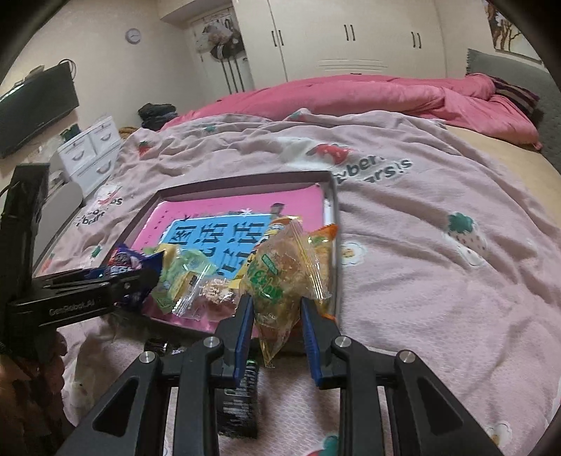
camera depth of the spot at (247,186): 31cm
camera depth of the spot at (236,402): 12cm
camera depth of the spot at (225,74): 240cm
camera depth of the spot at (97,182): 104cm
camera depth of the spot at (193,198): 34cm
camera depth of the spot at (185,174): 42cm
